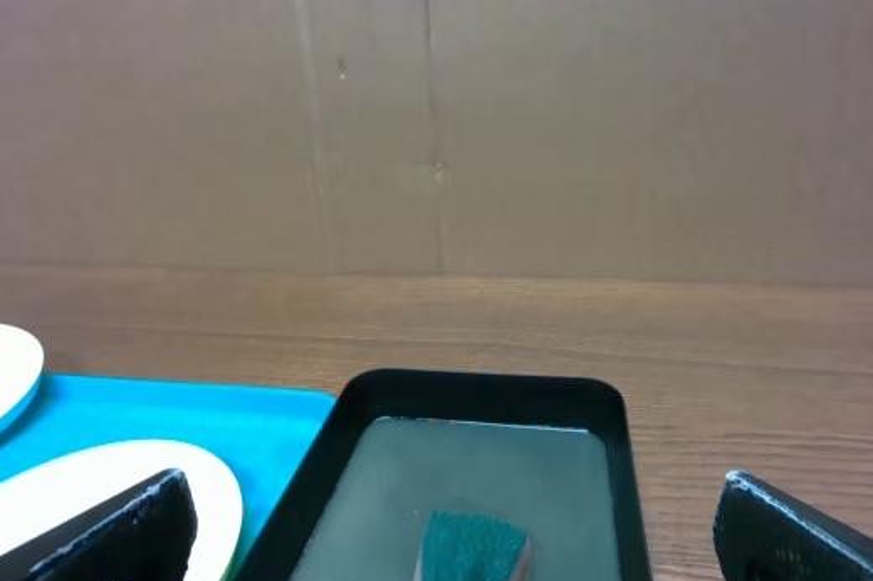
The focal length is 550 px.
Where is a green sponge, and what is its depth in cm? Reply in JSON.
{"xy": [474, 563], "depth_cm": 25.9}
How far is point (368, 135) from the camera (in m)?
0.603
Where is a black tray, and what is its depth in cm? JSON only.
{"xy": [386, 393], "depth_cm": 39.2}
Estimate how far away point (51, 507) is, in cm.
32.8
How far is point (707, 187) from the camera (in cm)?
55.4
